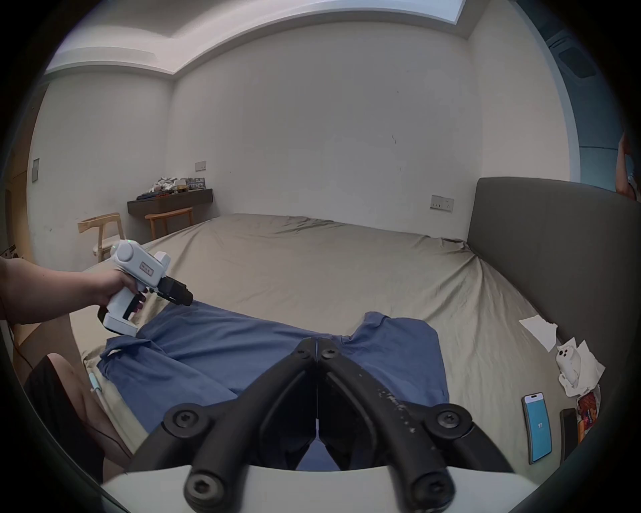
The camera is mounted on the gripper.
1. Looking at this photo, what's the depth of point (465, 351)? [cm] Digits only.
30.5
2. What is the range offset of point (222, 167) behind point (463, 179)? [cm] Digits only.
48.0
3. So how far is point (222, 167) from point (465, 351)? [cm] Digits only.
199.9
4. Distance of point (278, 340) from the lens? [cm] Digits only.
31.8
